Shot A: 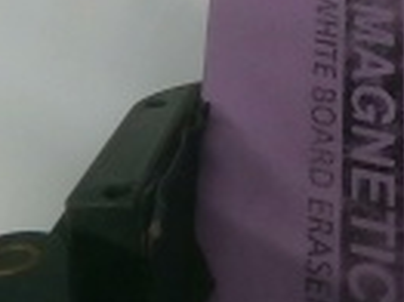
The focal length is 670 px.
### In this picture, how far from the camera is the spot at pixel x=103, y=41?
134 millimeters

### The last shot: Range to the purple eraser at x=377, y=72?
84 millimeters

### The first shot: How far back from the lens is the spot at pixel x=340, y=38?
87 millimeters

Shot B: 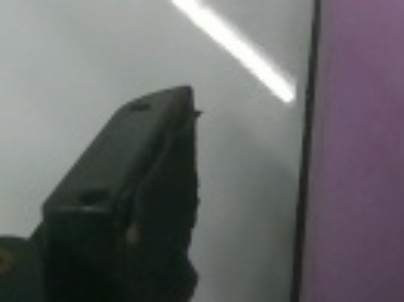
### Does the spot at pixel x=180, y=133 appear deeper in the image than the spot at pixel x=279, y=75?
nope

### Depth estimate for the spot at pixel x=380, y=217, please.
86 millimeters

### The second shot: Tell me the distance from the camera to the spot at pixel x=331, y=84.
93 millimeters

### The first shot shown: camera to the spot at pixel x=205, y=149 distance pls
88 millimeters

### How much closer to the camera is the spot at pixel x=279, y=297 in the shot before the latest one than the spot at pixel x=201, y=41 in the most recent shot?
61 millimeters

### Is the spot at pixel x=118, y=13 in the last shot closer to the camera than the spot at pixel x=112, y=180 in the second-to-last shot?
nope

